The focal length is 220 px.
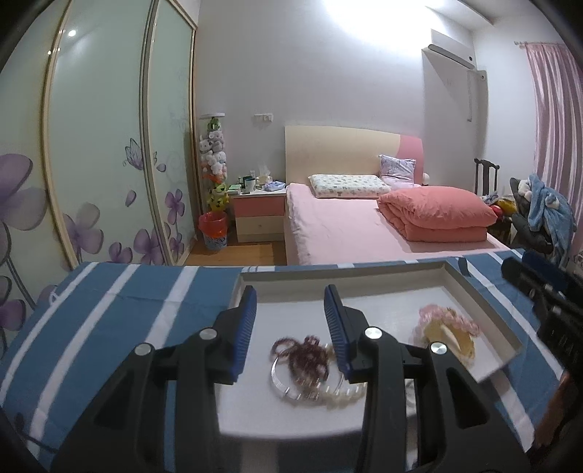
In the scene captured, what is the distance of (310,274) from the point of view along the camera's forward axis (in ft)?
0.972

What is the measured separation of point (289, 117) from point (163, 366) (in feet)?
7.102

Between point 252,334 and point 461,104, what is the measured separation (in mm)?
3180

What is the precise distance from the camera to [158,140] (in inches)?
48.61

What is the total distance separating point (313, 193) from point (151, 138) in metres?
1.305

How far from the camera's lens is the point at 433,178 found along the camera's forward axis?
217.9cm

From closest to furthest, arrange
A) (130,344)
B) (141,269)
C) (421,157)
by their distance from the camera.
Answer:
(130,344) → (141,269) → (421,157)

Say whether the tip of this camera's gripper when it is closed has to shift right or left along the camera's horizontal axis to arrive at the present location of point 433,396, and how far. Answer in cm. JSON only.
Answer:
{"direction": "right", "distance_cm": 4.1}

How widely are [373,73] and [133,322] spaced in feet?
8.280

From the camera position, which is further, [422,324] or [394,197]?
[394,197]

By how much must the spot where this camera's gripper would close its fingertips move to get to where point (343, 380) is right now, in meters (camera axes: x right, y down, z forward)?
(0.050, 0.101, 0.047)

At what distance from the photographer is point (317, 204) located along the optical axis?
1.584 meters

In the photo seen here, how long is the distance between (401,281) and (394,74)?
243.1 centimetres

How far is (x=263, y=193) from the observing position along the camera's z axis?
1828 millimetres

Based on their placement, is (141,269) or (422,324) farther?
(141,269)

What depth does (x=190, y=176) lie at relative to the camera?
6.197ft

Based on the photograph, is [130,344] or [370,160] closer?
[130,344]

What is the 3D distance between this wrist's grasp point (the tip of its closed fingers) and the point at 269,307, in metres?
0.155

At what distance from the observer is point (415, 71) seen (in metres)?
1.660

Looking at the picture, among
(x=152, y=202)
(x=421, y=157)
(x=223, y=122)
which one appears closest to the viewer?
(x=152, y=202)

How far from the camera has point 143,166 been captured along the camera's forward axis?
44.53 inches

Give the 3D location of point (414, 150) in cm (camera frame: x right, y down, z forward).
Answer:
(130.3, -91.0, 197.6)

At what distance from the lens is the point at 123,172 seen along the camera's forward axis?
92.8 cm

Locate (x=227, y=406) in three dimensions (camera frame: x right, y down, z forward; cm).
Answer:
(-5.6, 14.9, 15.0)

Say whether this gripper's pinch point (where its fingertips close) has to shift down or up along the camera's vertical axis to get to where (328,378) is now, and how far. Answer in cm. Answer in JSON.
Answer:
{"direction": "down", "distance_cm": 10.0}

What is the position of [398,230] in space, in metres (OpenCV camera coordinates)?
(0.633, -0.037, 1.222)

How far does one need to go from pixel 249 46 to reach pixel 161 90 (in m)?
1.019
